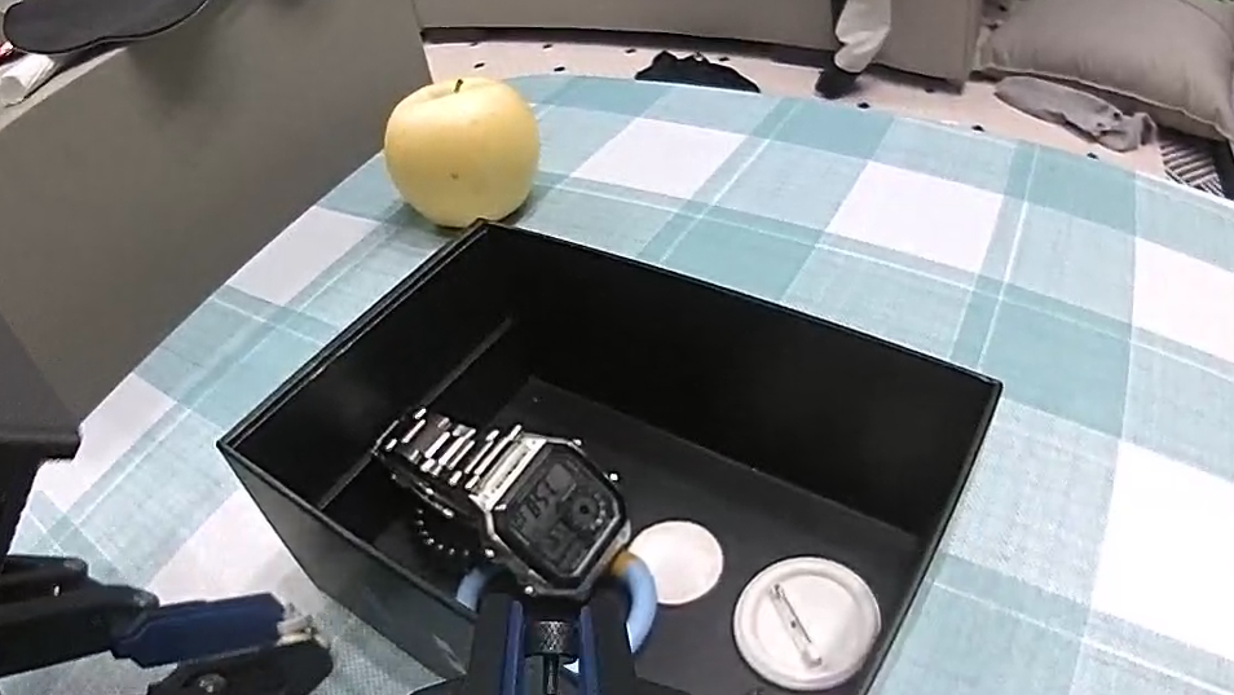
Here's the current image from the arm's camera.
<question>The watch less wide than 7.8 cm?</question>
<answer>yep</answer>
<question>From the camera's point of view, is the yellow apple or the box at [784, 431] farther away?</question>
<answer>the yellow apple</answer>
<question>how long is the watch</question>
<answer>roughly 7.5 cm</answer>
